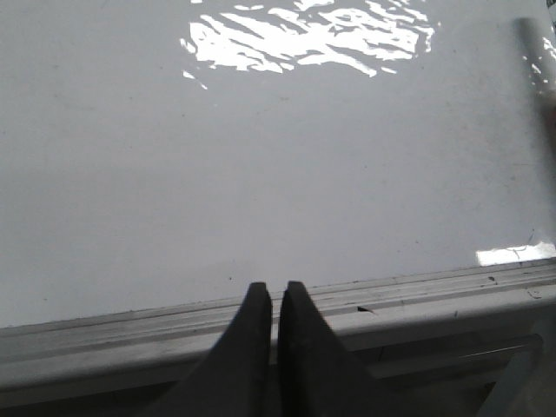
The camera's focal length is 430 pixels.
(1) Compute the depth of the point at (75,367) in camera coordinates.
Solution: 13.8 centimetres
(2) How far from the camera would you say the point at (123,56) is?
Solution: 16.8 centimetres
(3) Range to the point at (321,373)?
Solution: 7.3 centimetres
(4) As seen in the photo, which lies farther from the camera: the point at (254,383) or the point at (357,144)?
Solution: the point at (357,144)
